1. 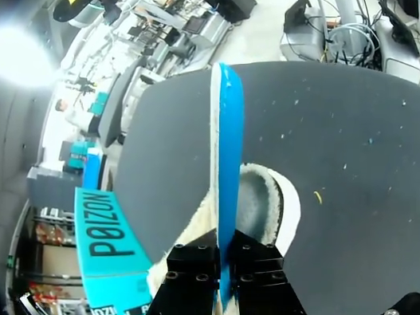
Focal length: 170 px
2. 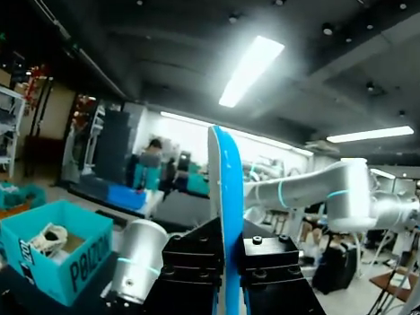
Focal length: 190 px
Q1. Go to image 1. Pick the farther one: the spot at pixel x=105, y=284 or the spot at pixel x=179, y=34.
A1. The spot at pixel x=179, y=34.

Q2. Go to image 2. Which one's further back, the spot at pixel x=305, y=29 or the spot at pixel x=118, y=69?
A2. The spot at pixel x=118, y=69.

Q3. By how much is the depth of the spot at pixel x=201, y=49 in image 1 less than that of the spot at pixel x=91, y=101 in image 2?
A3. 187.3 centimeters.

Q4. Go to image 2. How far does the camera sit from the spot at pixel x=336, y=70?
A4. 171.7 centimeters.

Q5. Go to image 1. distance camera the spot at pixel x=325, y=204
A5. 11.9 centimeters.

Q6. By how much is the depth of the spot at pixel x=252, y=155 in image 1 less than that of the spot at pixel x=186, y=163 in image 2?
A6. 385.5 centimeters.

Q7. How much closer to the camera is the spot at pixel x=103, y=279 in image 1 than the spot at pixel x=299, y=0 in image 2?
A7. 108.9 centimeters.

